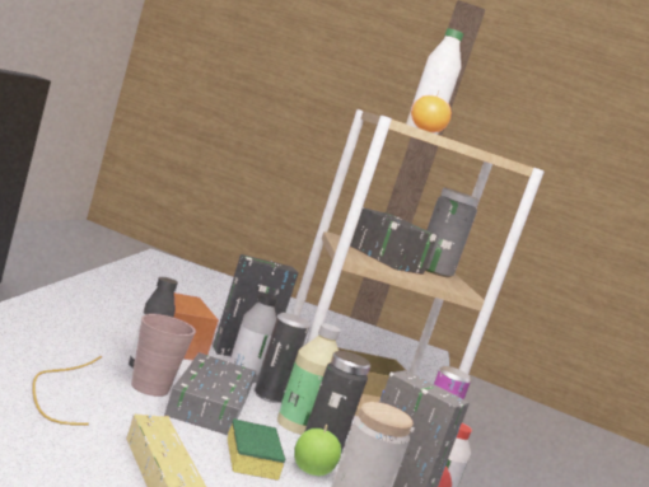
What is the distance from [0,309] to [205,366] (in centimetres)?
35.0

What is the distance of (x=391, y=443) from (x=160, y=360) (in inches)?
15.17

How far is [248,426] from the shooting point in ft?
3.48

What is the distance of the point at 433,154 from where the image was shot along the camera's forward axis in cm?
293.3

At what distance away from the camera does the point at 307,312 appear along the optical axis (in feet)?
6.14

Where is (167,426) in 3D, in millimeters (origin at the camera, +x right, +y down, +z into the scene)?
(-188, 220, 975)

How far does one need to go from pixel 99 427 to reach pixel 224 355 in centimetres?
41.3

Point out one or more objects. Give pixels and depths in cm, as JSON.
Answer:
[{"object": "jar", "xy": [339, 394], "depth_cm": 109.3}, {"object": "can", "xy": [280, 356], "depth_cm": 123.6}, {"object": "box", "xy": [424, 446], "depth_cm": 95.8}]

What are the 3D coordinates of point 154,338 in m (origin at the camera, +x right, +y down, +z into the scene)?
(-0.231, 0.130, 1.115)

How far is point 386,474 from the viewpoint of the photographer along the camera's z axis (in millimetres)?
896

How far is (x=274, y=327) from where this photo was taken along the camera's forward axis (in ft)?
4.10

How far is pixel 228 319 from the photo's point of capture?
138.3 centimetres

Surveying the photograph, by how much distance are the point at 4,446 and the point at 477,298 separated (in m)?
0.75

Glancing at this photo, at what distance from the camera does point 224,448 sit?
1047mm

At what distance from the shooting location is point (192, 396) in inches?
42.53
